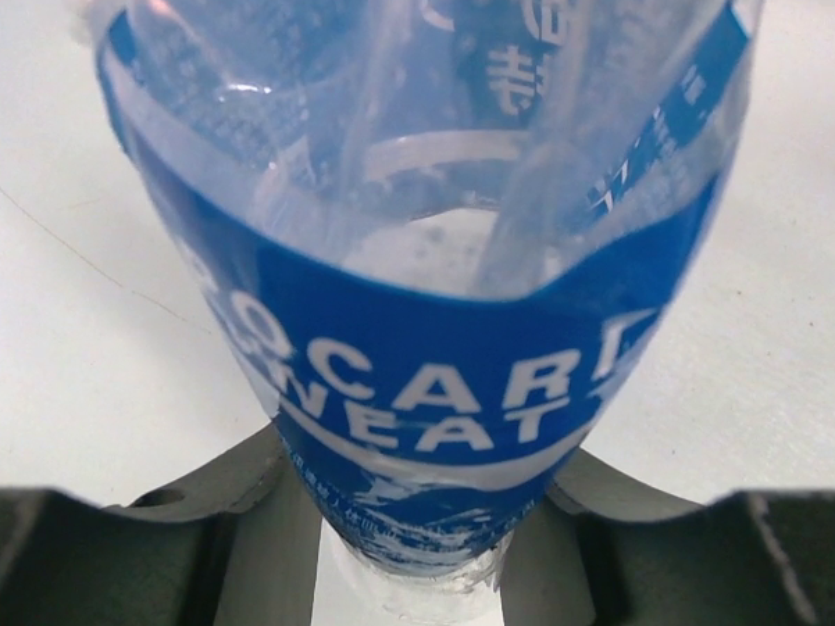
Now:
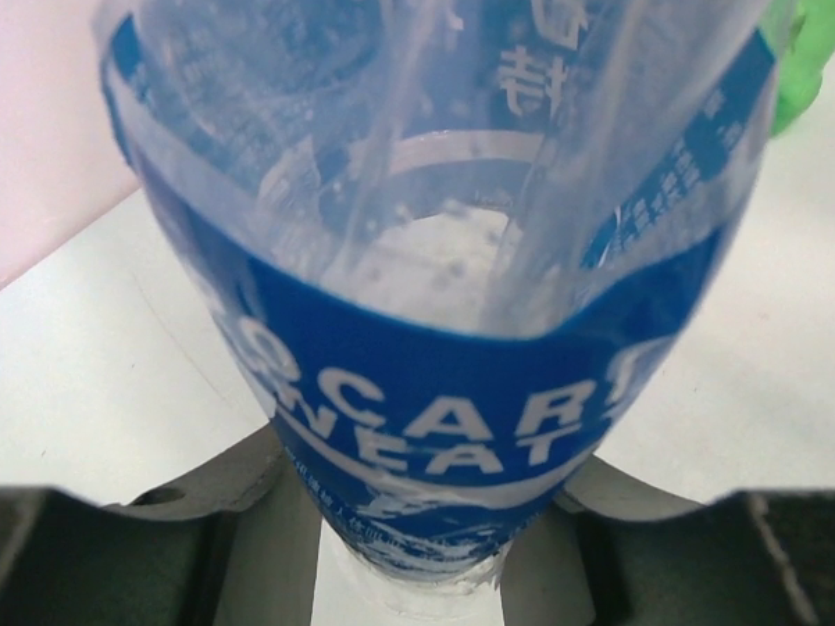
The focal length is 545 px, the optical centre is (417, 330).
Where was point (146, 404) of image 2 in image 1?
[25, 300]
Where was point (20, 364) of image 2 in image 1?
out of view
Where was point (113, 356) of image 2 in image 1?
out of view
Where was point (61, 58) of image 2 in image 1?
out of view
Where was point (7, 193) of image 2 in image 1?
out of view
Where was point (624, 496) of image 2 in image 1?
on the gripper
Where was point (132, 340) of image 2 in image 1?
out of view
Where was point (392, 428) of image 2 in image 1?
on the gripper
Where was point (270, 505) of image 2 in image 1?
on the gripper
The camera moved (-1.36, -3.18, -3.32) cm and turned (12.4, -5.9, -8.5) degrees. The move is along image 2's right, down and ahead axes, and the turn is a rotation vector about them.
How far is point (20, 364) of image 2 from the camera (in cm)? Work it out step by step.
Same point in image 1: out of view, so can't triangulate
Estimated depth ≈ 45.5 cm
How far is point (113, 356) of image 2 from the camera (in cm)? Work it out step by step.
Same point in image 1: out of view, so can't triangulate
Estimated depth ≈ 43.6 cm
